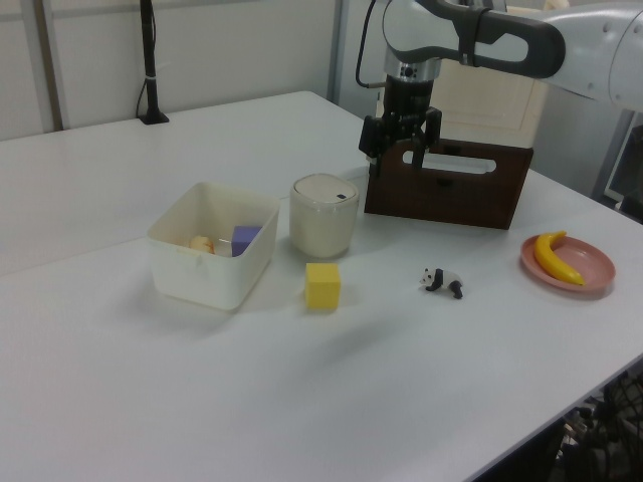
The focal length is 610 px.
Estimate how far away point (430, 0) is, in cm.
75.0
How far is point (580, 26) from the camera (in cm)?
65.2
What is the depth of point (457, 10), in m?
0.72
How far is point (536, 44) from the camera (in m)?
0.67
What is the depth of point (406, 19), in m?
0.77
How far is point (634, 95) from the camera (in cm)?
63.5
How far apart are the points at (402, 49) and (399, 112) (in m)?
0.18
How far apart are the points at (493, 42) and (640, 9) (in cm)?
14.9
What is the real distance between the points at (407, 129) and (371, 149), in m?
0.07
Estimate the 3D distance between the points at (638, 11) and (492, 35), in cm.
14.7
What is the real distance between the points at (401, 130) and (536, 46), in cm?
33.5
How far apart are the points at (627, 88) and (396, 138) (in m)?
0.41
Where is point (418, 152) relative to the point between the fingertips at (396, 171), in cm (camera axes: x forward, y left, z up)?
0.4, -3.9, 3.3
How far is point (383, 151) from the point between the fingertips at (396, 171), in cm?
6.7
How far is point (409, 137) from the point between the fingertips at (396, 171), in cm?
6.7
